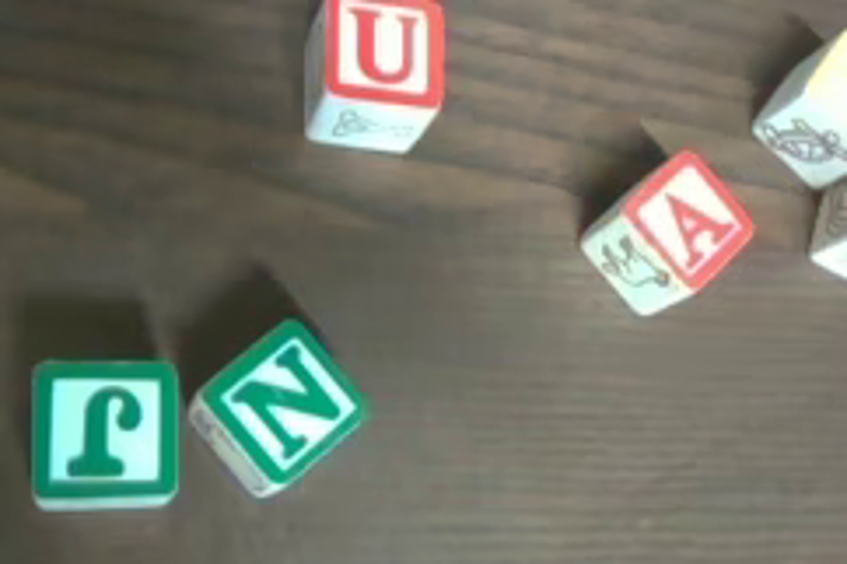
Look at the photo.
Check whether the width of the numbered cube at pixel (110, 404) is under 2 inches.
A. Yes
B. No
A. Yes
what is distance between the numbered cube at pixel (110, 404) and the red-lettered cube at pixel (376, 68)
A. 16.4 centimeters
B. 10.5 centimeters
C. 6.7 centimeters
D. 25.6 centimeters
B. 10.5 centimeters
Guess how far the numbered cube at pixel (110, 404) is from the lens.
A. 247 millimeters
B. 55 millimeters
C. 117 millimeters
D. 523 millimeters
A. 247 millimeters
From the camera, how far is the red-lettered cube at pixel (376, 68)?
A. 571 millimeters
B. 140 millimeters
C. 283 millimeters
C. 283 millimeters
